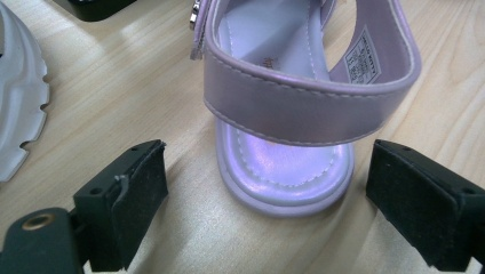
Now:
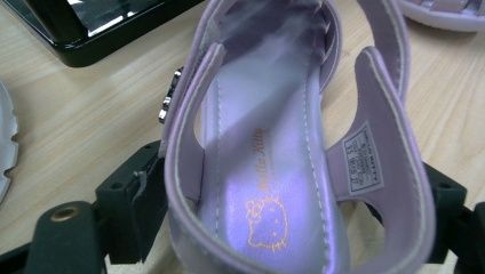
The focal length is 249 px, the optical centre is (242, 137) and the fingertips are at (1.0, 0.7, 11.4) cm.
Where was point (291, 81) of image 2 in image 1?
[294, 21]
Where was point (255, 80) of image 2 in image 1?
[261, 21]
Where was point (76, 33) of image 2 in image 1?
out of view
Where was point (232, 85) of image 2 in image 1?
[241, 26]
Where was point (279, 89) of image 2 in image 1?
[284, 27]
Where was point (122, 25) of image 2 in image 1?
out of view
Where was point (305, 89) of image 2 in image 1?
[308, 27]
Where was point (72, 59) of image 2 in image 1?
[87, 14]
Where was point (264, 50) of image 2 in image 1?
out of view
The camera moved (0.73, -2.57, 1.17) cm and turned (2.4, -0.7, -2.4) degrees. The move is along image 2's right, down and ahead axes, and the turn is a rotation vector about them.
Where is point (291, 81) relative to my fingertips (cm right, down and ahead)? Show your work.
In image 1: (294, 21)
Lens distortion: small
With the camera's turn undone = (294, 21) rotated by (-2.4, 0.7, 2.4) degrees = (301, 35)
Disparity in y = 35 − 81 = -46 px
Pixels from centre = 35 − 137 = -102 px
Depth = (focal length × move down − pixels from centre × move ahead) ÷ disparity = (249 × (-2.57) − (-102) × 1.17) ÷ (-46) = (-639.93 − (-119.34)) ÷ (-46) = -520.59 ÷ (-46) = 11.3 cm
Right of the camera = (x − centre x) × depth ÷ focal length = (291 − 242) × 11.3 ÷ 249 = 2.2 cm
Down from the camera = (y − centre y) × depth ÷ focal length = (81 − 137) × 11.3 ÷ 249 = -2.5 cm
From the fingertips = (right, down, depth) − fingertips = (2.2, -2.5, 11.3) − (1.0, 0.7, 11.4) = (1.2, -3.2, -0.1) cm
Would the fingertips close on that exact spot? no
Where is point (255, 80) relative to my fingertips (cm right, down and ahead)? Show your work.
In image 1: (261, 21)
Lens distortion: small
With the camera's turn undone = (261, 21) rotated by (-2.4, 0.7, 2.4) degrees = (268, 34)
Disparity in y = 34 − 80 = -46 px
Pixels from centre = 34 − 137 = -103 px
Depth = (focal length × move down − pixels from centre × move ahead) ÷ disparity = (249 × (-2.57) − (-103) × 1.17) ÷ (-46) = (-639.93 − (-120.51)) ÷ (-46) = -519.42 ÷ (-46) = 11.3 cm
Right of the camera = (x − centre x) × depth ÷ focal length = (255 − 242) × 11.3 ÷ 249 = 0.6 cm
Down from the camera = (y − centre y) × depth ÷ focal length = (80 − 137) × 11.3 ÷ 249 = -2.6 cm
From the fingertips = (right, down, depth) − fingertips = (0.6, -2.6, 11.3) − (1.0, 0.7, 11.4) = (-0.4, -3.3, -0.1) cm
Would the fingertips close on that exact spot? no
